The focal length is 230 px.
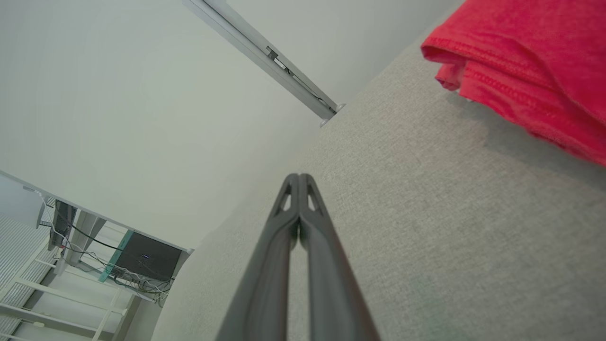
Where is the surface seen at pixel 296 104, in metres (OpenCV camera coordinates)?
(-0.017, -0.187, 0.704)

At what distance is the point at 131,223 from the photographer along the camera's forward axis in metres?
1.055

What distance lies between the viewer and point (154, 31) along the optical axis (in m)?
0.573

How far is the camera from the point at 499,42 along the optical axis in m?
0.126

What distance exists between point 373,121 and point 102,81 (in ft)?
2.540

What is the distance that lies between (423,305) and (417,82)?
23.4cm

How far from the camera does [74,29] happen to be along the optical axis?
0.556 metres

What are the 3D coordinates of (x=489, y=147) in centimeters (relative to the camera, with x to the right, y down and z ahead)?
(13.6, -1.4, 16.5)

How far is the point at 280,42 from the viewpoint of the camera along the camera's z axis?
59.6 centimetres

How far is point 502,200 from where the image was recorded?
143mm

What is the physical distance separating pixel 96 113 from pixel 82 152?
0.669 ft

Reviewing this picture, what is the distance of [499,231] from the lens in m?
0.136

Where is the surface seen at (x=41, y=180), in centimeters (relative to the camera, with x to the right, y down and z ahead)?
(-101.3, 5.4, 85.5)

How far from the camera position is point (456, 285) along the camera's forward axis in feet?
0.456

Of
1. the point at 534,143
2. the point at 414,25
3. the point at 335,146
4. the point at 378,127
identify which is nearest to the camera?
the point at 534,143

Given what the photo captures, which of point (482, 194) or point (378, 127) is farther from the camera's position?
point (378, 127)

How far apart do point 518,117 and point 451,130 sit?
0.078 meters

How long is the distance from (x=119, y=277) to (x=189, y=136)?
52.74 inches

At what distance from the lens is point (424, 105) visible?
0.237m

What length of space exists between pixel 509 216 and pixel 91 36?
87.7cm

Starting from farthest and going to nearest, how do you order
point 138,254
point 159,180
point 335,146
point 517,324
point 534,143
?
point 138,254 > point 159,180 > point 335,146 > point 534,143 > point 517,324

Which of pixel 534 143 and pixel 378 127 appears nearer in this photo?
pixel 534 143

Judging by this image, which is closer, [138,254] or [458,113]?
[458,113]
